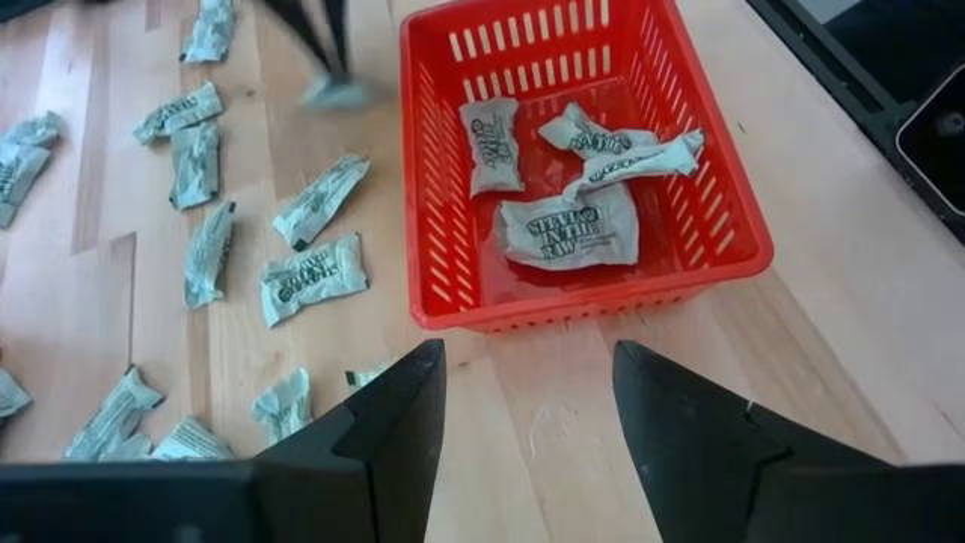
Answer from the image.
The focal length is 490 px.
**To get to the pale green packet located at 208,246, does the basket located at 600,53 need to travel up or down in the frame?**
down

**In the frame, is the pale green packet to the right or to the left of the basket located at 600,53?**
left

